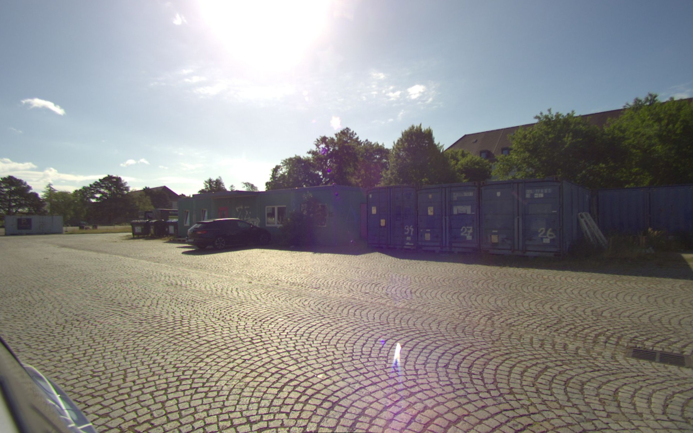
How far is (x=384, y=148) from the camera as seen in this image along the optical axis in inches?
3080

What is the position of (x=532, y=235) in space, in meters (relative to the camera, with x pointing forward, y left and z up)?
(11.73, -6.22, -0.62)

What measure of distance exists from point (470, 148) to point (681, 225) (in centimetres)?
6282

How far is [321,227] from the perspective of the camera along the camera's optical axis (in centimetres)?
1841

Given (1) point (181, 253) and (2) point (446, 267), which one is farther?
(1) point (181, 253)

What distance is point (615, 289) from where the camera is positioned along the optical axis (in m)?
6.74

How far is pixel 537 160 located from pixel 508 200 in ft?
57.8

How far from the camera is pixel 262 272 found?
33.8 feet

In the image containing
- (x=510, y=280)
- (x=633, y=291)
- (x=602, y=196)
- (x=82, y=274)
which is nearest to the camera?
(x=633, y=291)

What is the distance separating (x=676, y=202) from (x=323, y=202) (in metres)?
15.0

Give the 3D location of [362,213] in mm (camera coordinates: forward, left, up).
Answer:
(19598, -1139, 73)

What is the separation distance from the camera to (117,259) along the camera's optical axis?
548 inches

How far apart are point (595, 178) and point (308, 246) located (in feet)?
84.1

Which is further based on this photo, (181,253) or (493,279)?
(181,253)

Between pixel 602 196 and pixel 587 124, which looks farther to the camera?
pixel 587 124

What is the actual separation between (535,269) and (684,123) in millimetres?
25746

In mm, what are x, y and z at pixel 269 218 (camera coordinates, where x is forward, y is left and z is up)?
(22356, 4427, -179)

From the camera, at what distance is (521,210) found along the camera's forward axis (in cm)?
1193

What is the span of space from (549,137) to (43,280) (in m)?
30.0

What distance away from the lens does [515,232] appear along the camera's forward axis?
39.7 feet

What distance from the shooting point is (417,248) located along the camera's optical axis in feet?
47.3

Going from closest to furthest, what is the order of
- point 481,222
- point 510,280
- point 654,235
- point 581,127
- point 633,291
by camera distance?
point 633,291 → point 510,280 → point 481,222 → point 654,235 → point 581,127

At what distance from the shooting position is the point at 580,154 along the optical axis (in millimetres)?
26902
